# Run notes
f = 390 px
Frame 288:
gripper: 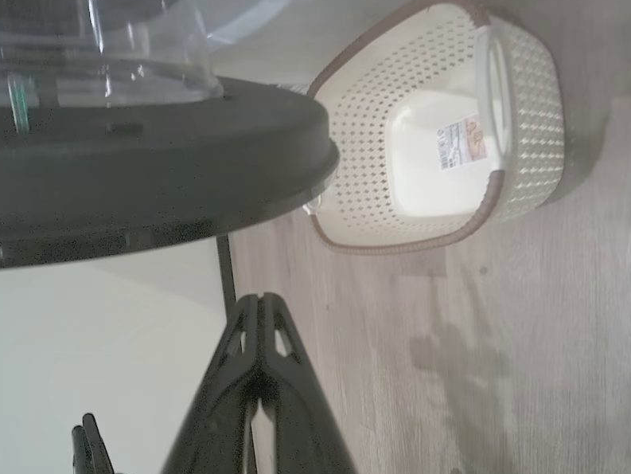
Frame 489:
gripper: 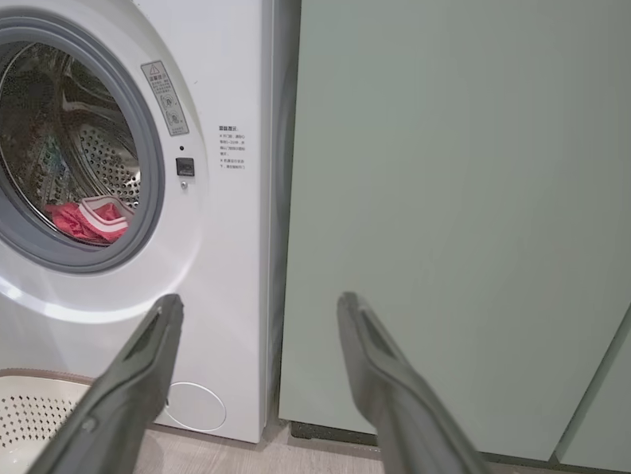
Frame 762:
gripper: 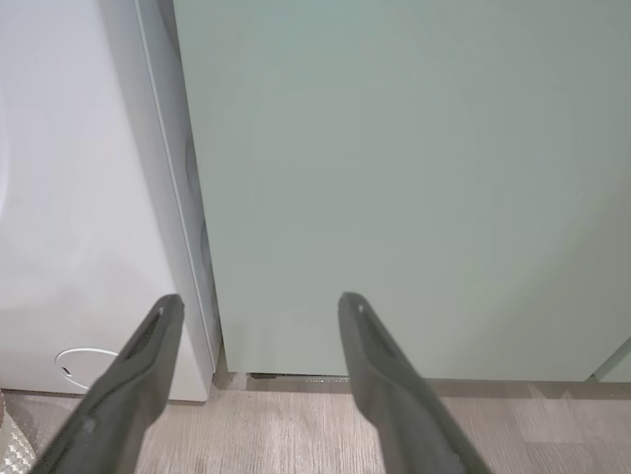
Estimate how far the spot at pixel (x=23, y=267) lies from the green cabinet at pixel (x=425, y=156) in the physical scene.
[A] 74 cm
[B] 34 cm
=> B
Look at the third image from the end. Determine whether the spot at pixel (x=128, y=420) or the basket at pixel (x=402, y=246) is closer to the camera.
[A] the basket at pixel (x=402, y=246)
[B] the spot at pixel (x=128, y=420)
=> A
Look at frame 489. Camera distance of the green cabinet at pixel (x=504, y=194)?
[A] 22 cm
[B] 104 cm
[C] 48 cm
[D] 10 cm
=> C
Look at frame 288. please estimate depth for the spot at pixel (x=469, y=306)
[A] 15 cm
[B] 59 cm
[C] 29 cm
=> B
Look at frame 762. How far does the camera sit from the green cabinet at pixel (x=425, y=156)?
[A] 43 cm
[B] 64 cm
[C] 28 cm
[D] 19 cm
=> C
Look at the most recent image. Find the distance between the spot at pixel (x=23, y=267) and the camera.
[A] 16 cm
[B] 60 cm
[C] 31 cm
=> C
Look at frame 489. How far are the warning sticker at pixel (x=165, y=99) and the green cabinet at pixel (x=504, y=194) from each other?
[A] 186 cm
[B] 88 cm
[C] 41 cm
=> C
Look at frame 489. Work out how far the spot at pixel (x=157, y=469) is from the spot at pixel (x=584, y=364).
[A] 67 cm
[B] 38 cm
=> A
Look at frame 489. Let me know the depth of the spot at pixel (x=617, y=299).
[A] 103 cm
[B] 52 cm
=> B
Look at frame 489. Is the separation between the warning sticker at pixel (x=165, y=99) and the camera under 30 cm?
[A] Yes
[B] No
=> B
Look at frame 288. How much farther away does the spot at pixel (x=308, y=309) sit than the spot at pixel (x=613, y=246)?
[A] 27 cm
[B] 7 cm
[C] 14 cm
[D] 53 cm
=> D
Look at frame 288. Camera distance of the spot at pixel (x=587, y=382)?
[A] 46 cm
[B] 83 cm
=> A
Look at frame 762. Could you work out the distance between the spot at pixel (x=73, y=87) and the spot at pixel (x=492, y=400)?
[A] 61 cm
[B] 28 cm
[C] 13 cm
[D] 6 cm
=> A
